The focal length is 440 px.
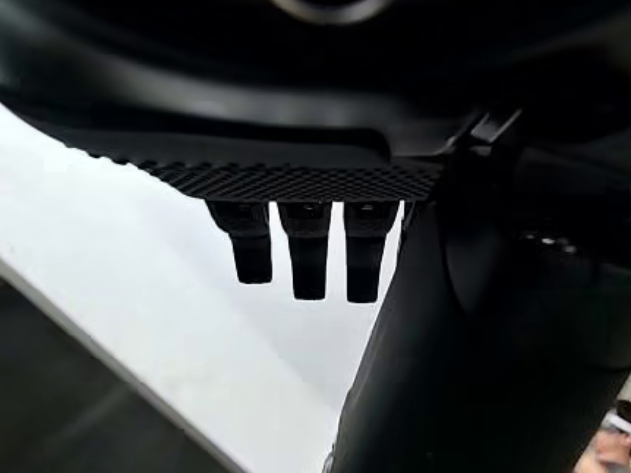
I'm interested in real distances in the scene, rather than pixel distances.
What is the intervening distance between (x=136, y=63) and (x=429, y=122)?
0.04m

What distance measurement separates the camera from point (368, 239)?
170 mm

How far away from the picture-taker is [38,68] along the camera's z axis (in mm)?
57

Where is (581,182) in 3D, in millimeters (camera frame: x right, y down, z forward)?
(36, -7, 59)

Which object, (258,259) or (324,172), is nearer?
(324,172)

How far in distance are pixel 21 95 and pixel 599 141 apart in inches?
2.86

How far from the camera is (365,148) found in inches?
2.67

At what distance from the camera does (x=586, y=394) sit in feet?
0.22

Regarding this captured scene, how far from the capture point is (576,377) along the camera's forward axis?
6.5 centimetres

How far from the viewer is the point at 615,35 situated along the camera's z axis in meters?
0.05

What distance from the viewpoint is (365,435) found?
86 mm

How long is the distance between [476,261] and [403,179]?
21 millimetres

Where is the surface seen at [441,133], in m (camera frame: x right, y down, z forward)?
(0.018, -0.014, 0.063)

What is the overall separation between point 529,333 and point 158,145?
60 millimetres

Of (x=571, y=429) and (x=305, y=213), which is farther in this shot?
(x=305, y=213)

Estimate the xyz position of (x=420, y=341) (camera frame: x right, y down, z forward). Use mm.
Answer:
(18, 18, 72)

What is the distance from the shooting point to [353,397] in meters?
0.09

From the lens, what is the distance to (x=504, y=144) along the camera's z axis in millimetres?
61

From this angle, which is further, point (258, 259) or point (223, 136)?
point (258, 259)
